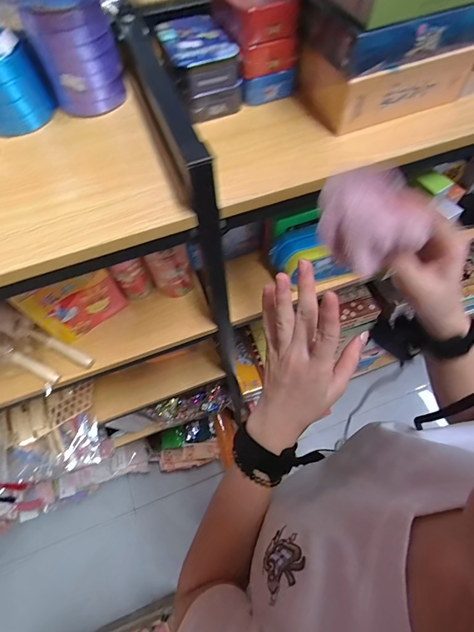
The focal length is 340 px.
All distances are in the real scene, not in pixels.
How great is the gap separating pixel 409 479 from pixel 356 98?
0.357 m

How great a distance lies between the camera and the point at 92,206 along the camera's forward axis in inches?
13.31

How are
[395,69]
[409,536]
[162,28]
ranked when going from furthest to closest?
[162,28]
[395,69]
[409,536]

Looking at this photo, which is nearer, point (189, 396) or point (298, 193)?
point (298, 193)

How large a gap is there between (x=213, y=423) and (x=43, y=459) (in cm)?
71.8

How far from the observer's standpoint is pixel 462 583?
160 mm

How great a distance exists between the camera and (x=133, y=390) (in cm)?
77.3

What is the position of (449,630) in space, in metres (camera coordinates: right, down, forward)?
(0.094, 0.139, 0.148)

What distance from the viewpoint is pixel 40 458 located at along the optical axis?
0.700 m

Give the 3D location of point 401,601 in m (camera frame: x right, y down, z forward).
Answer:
(0.081, 0.141, 0.166)

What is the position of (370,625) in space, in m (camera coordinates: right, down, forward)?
(0.064, 0.149, 0.162)

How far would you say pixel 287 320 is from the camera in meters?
0.283

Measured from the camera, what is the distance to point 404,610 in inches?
6.39

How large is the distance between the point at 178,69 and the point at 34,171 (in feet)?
0.628

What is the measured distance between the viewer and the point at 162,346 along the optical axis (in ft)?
1.812

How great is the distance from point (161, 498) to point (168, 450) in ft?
0.911

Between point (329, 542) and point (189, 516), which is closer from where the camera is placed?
point (329, 542)

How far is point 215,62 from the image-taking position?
351mm

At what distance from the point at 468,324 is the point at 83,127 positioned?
1.587 ft

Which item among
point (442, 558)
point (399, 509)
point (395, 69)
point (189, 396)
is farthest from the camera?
point (189, 396)

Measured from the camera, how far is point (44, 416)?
70.0cm

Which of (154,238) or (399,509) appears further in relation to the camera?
(154,238)

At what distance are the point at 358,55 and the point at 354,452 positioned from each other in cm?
40.4
